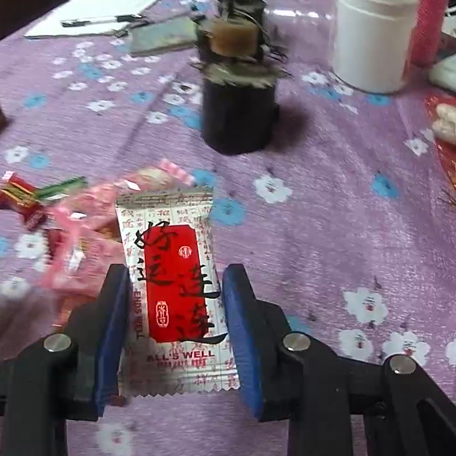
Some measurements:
If this photo were rotated 90 degrees counterclockwise, would the white jar end up nearer the bottom or top? Top.
Going by the picture, should the white jar be shifted right or left to make it less off-centre? Left.
